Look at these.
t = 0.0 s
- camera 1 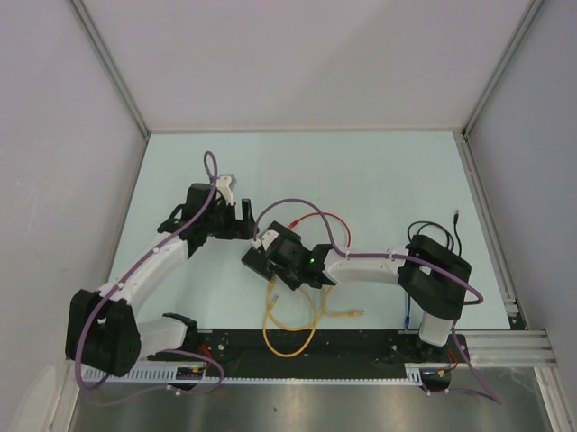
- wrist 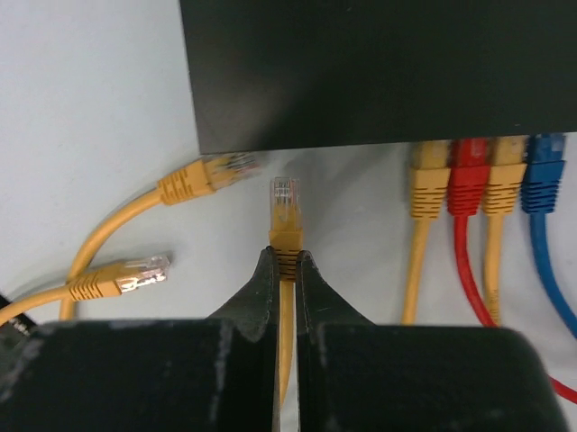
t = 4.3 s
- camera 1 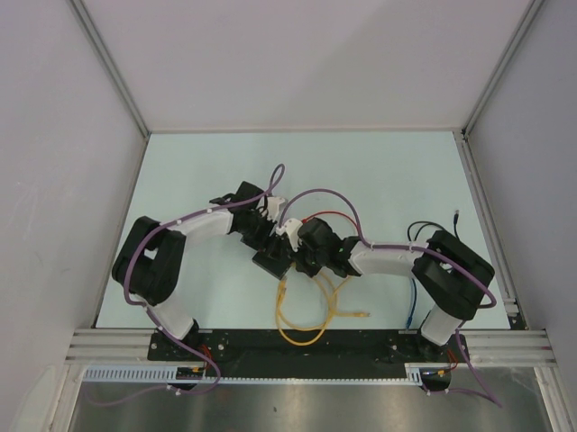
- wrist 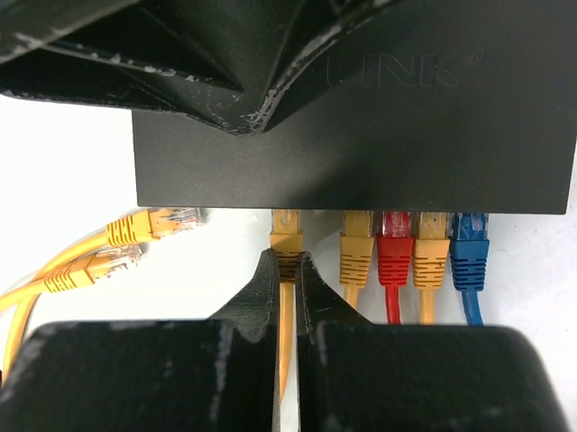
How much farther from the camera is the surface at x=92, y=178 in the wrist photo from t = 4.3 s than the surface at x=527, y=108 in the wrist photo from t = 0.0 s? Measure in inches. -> 1.7
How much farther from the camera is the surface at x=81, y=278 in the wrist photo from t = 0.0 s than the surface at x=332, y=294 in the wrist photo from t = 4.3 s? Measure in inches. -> 2.7
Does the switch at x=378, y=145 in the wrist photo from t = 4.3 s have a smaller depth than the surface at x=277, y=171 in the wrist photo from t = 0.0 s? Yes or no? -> yes
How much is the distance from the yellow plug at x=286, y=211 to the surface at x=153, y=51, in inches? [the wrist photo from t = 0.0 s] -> 3.2
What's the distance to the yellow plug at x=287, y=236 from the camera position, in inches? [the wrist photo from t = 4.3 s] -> 5.5
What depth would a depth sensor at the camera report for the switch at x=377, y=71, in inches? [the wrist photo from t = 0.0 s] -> 4.6
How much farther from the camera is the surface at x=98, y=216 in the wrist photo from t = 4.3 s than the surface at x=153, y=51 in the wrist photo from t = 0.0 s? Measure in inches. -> 1.1
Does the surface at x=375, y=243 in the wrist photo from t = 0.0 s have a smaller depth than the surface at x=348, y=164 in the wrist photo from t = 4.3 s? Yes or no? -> no
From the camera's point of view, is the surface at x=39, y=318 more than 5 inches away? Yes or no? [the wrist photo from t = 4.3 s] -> yes
